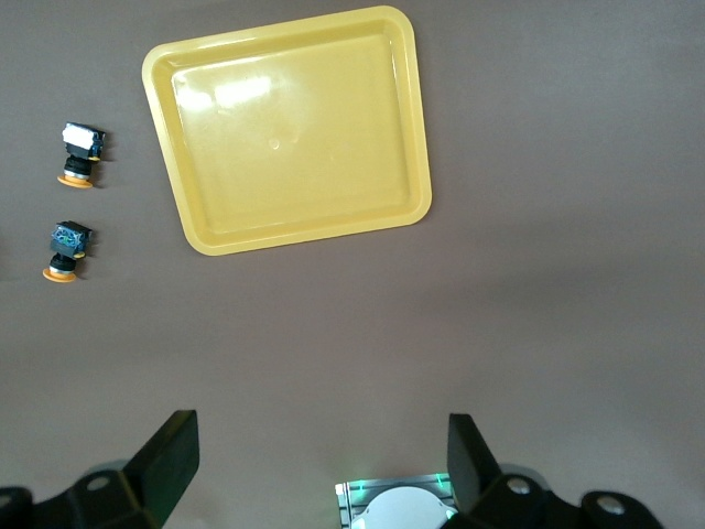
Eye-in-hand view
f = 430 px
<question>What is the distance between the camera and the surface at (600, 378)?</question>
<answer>67.4 centimeters.</answer>
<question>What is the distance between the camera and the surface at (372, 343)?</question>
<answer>65.1 centimeters.</answer>
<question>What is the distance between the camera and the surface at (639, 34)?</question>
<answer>53.6 centimeters.</answer>
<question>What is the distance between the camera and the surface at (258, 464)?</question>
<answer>71.1 centimeters.</answer>
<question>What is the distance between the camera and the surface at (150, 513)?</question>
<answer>11.3 centimeters.</answer>
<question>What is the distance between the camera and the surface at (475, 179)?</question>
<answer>58.4 centimeters.</answer>
